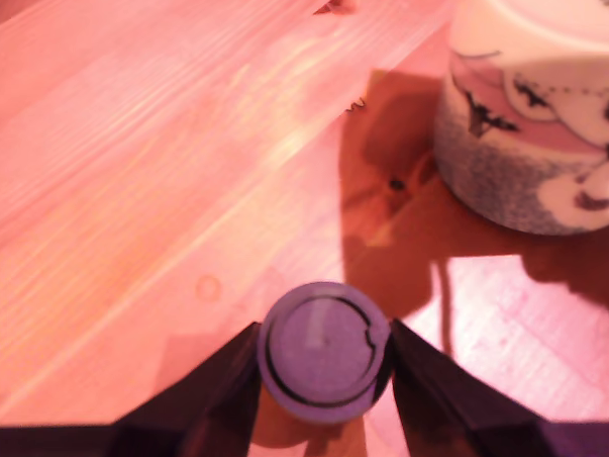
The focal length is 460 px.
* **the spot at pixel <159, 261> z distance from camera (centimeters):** 17.0
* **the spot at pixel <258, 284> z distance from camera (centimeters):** 16.7
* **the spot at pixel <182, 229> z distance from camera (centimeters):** 17.5
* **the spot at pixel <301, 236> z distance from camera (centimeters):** 17.4
